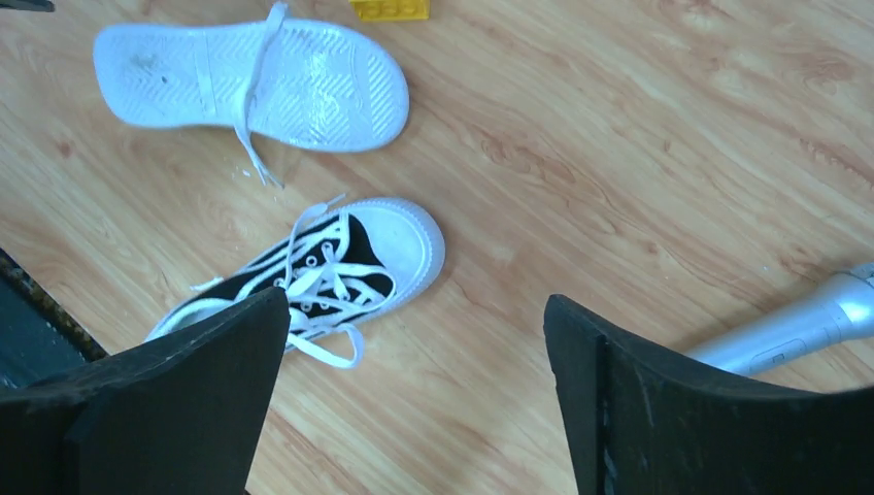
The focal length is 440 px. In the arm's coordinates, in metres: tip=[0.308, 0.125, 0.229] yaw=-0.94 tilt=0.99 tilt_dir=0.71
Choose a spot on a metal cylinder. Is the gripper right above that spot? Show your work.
Metal cylinder: at (799, 328)
Spot straight below the gripper: (460, 294)
Error right in the image ≈ 0.231 m
Error up in the image ≈ -0.023 m
Image right, in the arm's axes = (cos(yaw), sin(yaw)) = (cos(-0.94), sin(-0.94)) = (0.590, -0.808)
Image up, in the arm's axes = (-sin(yaw), cos(yaw)) = (0.808, 0.590)
Move = error right × image right + error up × image up = 0.231 × (0.590, -0.808) + (-0.023) × (0.808, 0.590) = (0.118, -0.200) m
New position = tip + move = (0.308, 0.125) + (0.118, -0.200) = (0.426, -0.075) m
Distance to move = √(0.118² + (-0.200)²) = 0.232 m
Lined up (within 0.02 m)? 0.232 ≥ 0.02, so no
